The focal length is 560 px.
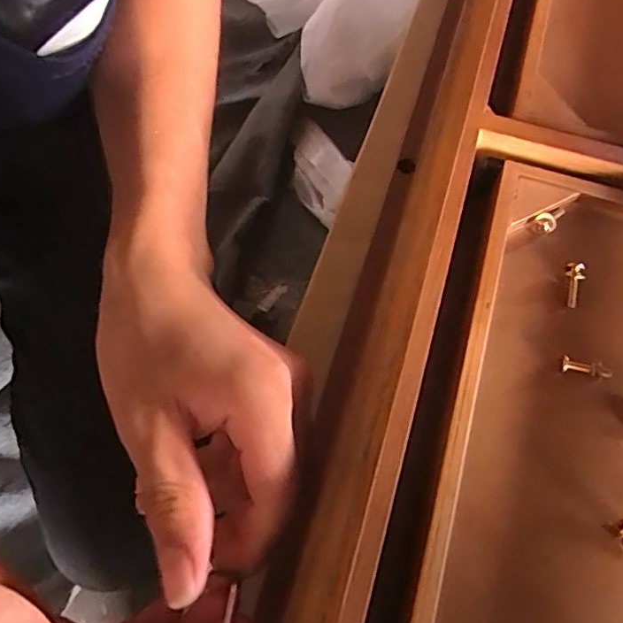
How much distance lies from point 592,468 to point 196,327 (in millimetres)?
266

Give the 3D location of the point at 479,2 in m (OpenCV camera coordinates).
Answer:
(0.155, -0.287, 0.507)

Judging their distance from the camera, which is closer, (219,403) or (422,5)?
(219,403)

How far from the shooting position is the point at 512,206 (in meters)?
0.41

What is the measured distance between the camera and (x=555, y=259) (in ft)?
1.33

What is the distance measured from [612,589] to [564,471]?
0.223 feet

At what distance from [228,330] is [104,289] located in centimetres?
6.6

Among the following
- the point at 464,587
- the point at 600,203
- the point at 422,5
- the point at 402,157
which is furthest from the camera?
the point at 422,5

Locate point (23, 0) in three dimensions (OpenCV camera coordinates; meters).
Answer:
(-0.114, -0.124, 0.222)

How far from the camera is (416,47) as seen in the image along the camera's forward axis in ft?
1.91

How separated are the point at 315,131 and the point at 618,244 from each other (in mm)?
562

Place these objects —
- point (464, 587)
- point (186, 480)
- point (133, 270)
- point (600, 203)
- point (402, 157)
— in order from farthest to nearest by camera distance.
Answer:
point (402, 157), point (600, 203), point (464, 587), point (133, 270), point (186, 480)

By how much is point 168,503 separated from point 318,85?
785mm

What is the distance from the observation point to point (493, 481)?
13.92 inches

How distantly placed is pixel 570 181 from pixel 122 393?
0.37m

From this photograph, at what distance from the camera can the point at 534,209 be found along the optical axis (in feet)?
1.35

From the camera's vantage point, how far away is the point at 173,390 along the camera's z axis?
224mm

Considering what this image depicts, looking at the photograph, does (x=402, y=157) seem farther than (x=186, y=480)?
Yes

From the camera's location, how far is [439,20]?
568 millimetres

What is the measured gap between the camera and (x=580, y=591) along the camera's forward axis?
1.050 ft

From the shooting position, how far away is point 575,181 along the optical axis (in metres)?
0.43

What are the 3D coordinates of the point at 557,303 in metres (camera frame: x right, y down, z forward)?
(0.175, -0.005, 0.390)
